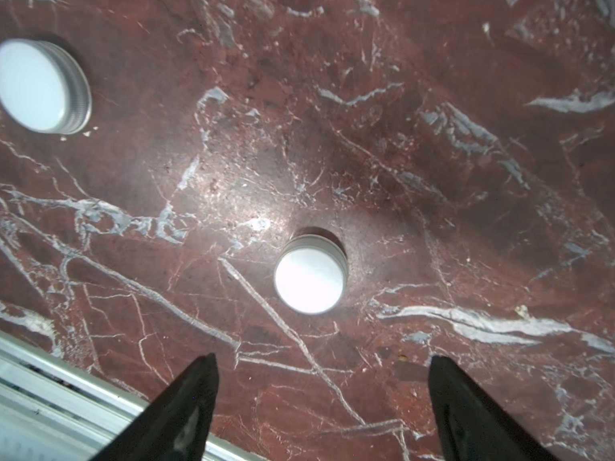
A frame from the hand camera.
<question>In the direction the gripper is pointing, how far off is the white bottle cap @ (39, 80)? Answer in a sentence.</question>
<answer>The gripper's remaining advance to be level with the white bottle cap @ (39, 80) is 7.8 cm.</answer>
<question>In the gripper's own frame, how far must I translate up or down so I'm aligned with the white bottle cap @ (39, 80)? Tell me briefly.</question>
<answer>Shift 8.4 cm up.</answer>
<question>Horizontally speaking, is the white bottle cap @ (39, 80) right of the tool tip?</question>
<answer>no</answer>
